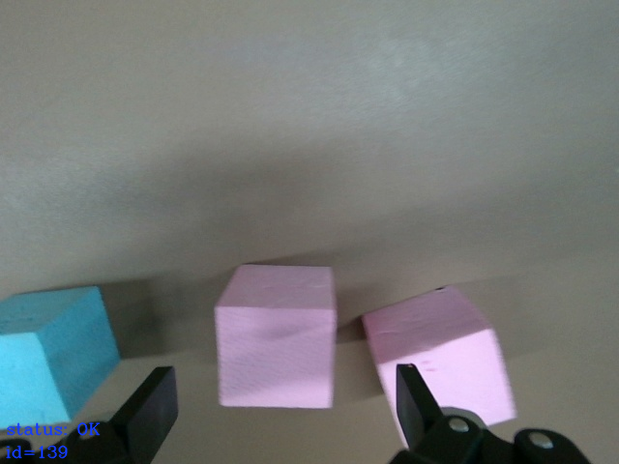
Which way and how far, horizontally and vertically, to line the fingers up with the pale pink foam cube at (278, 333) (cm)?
0.6 to the left and 0.6 up

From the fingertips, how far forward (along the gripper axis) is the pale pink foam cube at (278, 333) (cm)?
2.5

